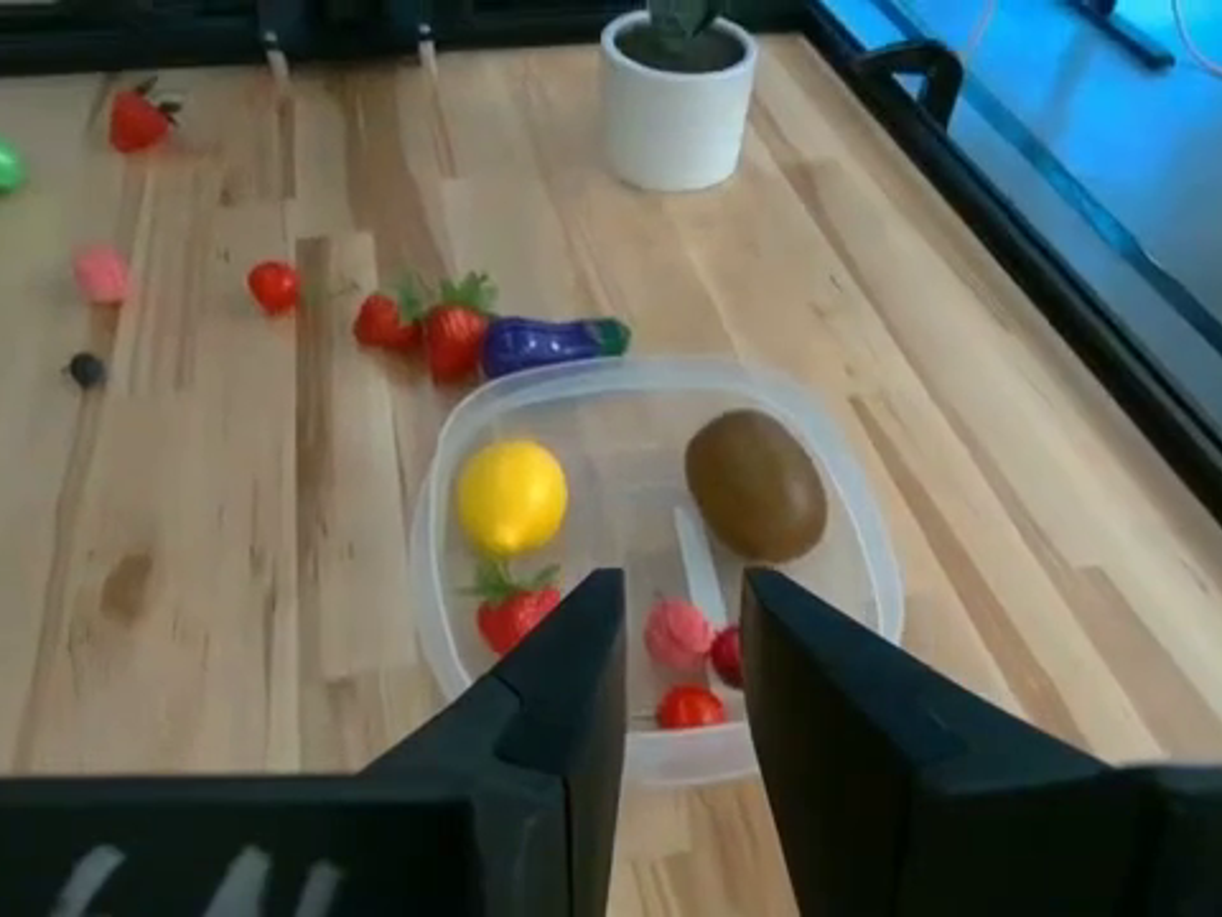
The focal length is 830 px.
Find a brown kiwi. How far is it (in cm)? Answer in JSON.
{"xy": [757, 485], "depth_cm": 32.4}
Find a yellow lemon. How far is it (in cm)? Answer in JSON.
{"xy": [507, 492], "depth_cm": 32.7}
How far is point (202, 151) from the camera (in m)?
0.529
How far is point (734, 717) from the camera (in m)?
0.309
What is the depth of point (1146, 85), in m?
2.918
